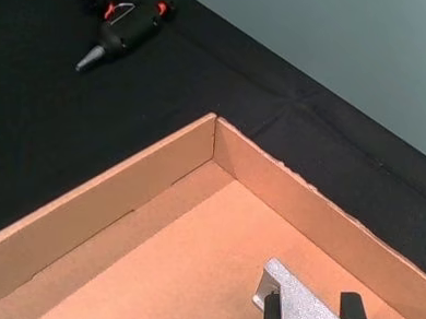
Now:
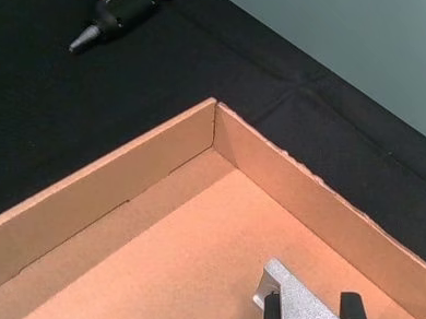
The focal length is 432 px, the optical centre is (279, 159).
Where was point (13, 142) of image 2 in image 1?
[24, 156]
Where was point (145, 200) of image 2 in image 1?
[150, 209]
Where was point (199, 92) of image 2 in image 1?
[199, 107]
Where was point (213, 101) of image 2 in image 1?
[213, 116]
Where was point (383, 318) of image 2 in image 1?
[376, 318]
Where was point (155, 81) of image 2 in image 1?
[157, 98]
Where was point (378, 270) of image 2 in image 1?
[370, 273]
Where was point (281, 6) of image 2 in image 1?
[276, 24]
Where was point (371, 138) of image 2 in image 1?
[363, 149]
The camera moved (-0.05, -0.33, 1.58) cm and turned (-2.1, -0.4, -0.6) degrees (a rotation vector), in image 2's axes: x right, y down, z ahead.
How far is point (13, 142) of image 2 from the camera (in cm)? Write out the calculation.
Same point in image 1: (24, 156)
Lens distortion: small
Corrected for the turn = (24, 156) rotated by (2.1, 0.4, 0.6) degrees = (28, 138)
Disparity in x = 28 - 13 = 15 px
Pixels from centre = 28 - 279 = -251 px
Depth = (focal length * move right - pixels from centre * move ahead) / disparity = (432 * (-0.05) - (-251) * 1.58) / 15 = (-21.6 - (-396.58)) / 15 = 374.98 / 15 = 25.0 cm
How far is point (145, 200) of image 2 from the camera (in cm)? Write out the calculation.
Same point in image 1: (150, 209)
Lens distortion: small
Corrected for the turn = (150, 209) rotated by (2.1, 0.4, 0.6) degrees = (153, 192)
Disparity in x = 153 - 145 = 8 px, too small to triangulate
Estimated depth ≈ 24.8 cm
